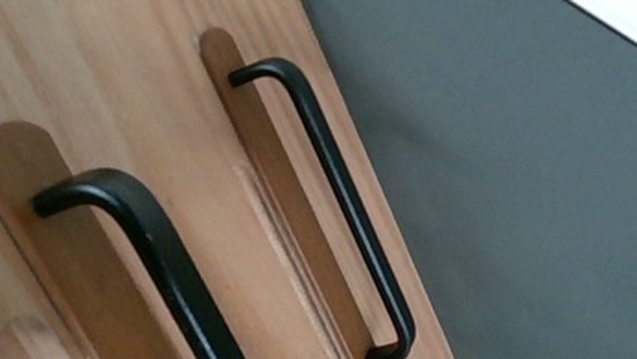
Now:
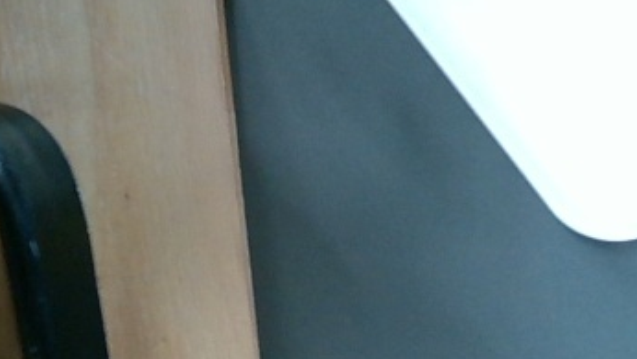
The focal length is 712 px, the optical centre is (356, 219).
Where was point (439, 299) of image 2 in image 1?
[557, 157]
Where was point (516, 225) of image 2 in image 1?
[608, 69]
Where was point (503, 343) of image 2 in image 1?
[624, 174]
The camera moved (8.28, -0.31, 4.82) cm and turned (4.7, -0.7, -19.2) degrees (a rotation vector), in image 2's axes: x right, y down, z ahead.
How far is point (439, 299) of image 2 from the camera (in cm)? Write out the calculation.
In image 1: (557, 157)
Lens distortion: small
Corrected for the turn = (557, 157) rotated by (-4.7, 0.7, 19.2) degrees = (566, 286)
Disparity in x = 566 - 439 = 127 px
Pixels from centre = 566 - 356 = 210 px
Depth = (focal length * move right - pixels from centre * move ahead) / disparity = (712 * 8.28 - 210 * 4.82) / 127 = (5895.36 - 1012.2) / 127 = 4883.16 / 127 = 38.5 cm
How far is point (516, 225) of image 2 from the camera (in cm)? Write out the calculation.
In image 1: (608, 69)
Lens distortion: small
Corrected for the turn = (608, 69) rotated by (-4.7, 0.7, 19.2) degrees = (641, 219)
Disparity in x = 641 - 516 = 125 px
Pixels from centre = 641 - 356 = 285 px
Depth = (focal length * move right - pixels from centre * move ahead) / disparity = (712 * 8.28 - 285 * 4.82) / 125 = (5895.36 - 1373.7) / 125 = 4521.66 / 125 = 36.2 cm
